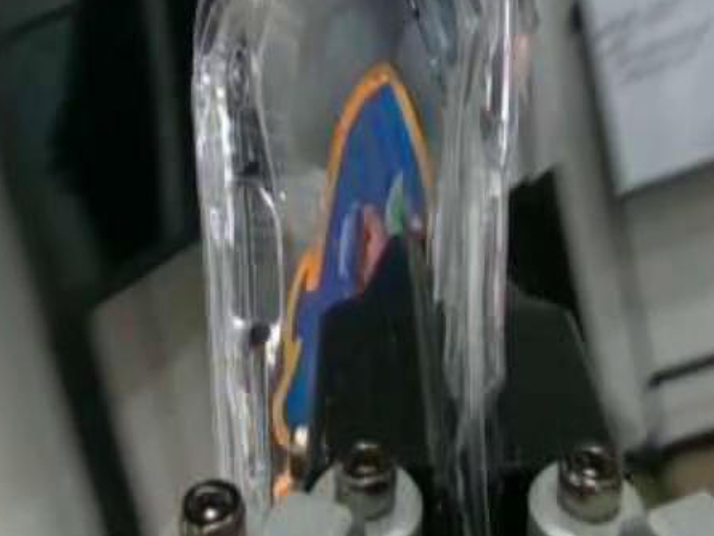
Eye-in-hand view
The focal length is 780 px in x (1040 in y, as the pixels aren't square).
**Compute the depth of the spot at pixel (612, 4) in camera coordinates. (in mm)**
About 2242 millimeters

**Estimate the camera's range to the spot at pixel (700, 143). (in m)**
About 2.28 meters

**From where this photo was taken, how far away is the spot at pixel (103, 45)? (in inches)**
About 32 inches

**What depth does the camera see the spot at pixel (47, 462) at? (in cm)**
About 87 centimeters

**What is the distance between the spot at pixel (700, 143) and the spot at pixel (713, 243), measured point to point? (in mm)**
About 429 millimeters

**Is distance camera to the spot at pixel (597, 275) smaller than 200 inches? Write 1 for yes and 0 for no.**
1

